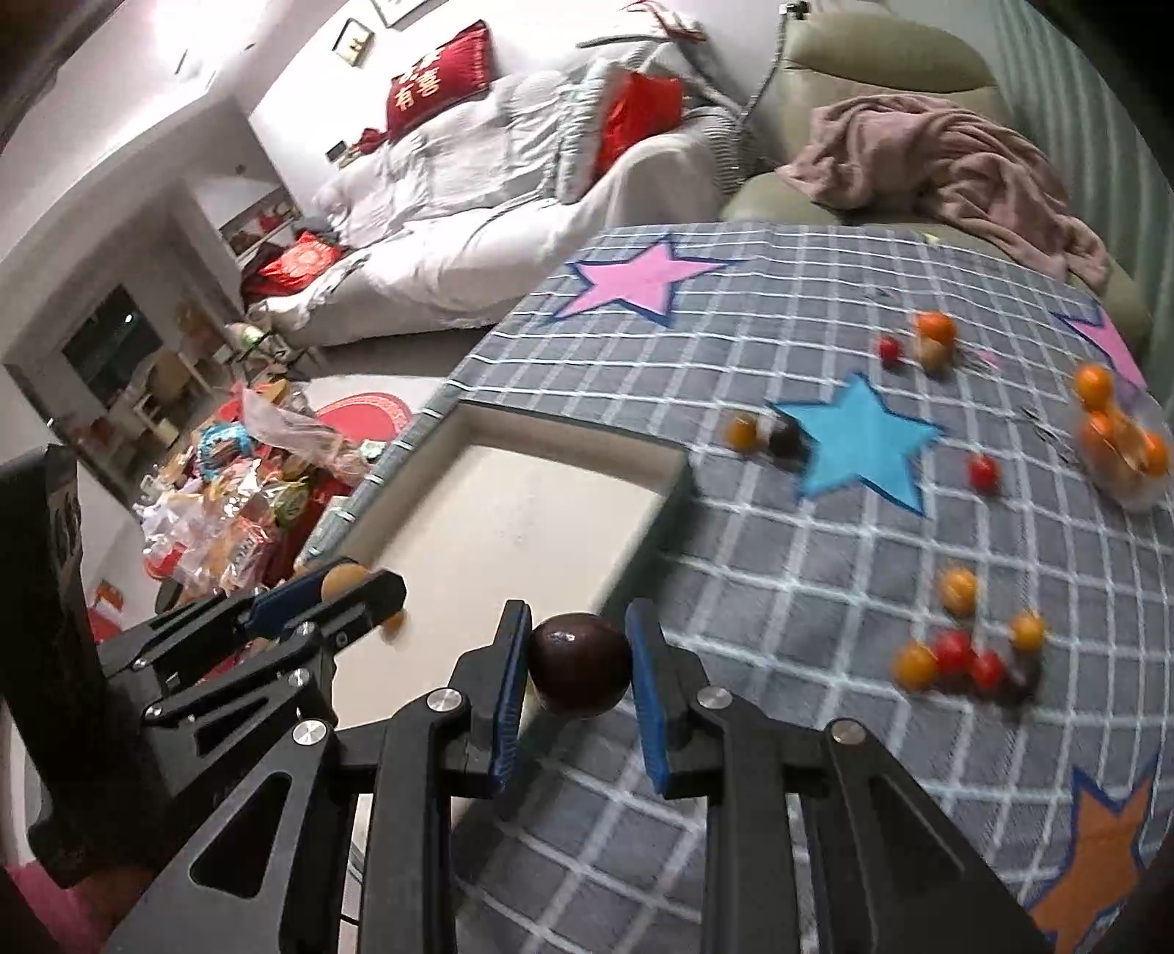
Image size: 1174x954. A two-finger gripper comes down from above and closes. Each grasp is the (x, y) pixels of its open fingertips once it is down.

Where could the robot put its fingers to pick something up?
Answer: [[872, 344], [904, 371]]

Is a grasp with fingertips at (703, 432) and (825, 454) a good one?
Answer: Yes

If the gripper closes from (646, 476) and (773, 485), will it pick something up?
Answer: No

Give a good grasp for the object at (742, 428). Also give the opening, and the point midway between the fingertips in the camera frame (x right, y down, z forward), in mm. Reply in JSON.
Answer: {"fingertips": [[704, 436], [823, 444]], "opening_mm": 81, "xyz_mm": [121, -40, 272]}

